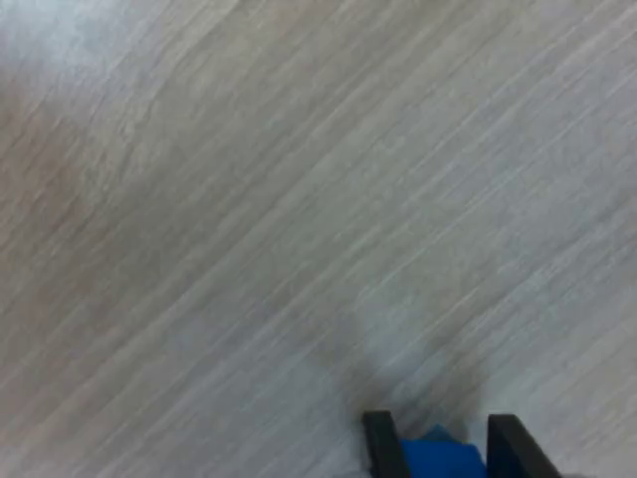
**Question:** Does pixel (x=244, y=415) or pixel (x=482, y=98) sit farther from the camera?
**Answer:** pixel (x=244, y=415)

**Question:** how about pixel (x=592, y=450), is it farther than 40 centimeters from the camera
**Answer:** no

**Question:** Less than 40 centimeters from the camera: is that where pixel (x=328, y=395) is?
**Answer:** yes

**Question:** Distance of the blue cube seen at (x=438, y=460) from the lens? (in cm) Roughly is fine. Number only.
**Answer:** 16

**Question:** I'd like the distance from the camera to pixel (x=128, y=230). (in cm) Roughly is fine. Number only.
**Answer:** 15

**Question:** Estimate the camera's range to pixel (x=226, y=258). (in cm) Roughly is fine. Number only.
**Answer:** 15

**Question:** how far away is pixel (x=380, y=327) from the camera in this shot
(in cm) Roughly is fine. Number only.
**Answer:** 16

